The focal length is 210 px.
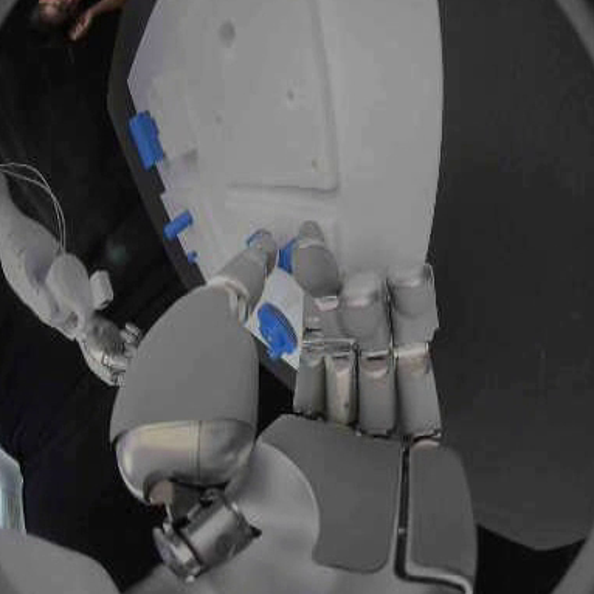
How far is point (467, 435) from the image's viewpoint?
0.468ft

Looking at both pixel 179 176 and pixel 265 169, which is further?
pixel 179 176

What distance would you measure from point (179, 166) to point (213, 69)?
0.498ft

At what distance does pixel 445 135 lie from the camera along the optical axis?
2.57 inches

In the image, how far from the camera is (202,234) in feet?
0.820

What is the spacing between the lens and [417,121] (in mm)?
68

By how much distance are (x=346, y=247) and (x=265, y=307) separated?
135 mm

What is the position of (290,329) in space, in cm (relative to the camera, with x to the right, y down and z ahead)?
(-0.7, 2.9, 23.4)

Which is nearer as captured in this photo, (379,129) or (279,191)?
(379,129)

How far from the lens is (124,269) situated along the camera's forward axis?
0.850 m

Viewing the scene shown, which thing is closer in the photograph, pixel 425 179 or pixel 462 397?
pixel 425 179

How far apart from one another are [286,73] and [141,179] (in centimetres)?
54.8

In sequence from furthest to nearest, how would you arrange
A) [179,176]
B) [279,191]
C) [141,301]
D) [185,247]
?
1. [141,301]
2. [185,247]
3. [179,176]
4. [279,191]

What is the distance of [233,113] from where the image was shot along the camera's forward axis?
11.7 cm

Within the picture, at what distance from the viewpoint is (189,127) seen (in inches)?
6.36

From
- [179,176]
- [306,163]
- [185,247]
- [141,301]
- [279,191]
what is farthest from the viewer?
[141,301]

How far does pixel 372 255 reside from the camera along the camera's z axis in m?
0.120

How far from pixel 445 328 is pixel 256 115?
0.155 metres

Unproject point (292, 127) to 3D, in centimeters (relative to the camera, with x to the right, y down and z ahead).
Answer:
(-0.2, -7.2, 9.8)

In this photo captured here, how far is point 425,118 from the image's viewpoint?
6.5 centimetres

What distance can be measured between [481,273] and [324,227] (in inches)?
3.50

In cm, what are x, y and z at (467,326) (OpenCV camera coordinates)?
(10.1, 1.4, 10.2)
